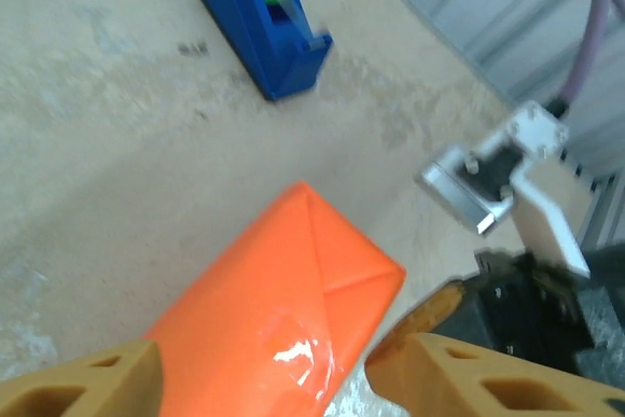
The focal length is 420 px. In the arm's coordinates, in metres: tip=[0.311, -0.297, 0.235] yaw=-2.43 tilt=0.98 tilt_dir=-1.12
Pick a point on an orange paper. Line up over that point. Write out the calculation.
Orange paper: at (262, 341)
Where the gripper would land: (213, 375)
Offset right in the image ~ 0.018 m
Offset up in the image ~ 0.013 m
Image right, in the arm's axes = (cos(yaw), sin(yaw)) = (cos(-2.43), sin(-2.43)) = (-0.757, -0.653)
Image up, in the arm's axes = (-sin(yaw), cos(yaw)) = (0.653, -0.757)
Move = offset right * image right + offset up * image up = 0.018 * (-0.757, -0.653) + 0.013 * (0.653, -0.757) = (-0.005, -0.022) m
Goal = tip + move = (0.311, -0.297) + (-0.005, -0.022) = (0.306, -0.319) m
Length of the move = sqrt((-0.005)**2 + (-0.022)**2) = 0.023 m
Lined up already (within 0.02 m)? 0.023 >= 0.02, so no
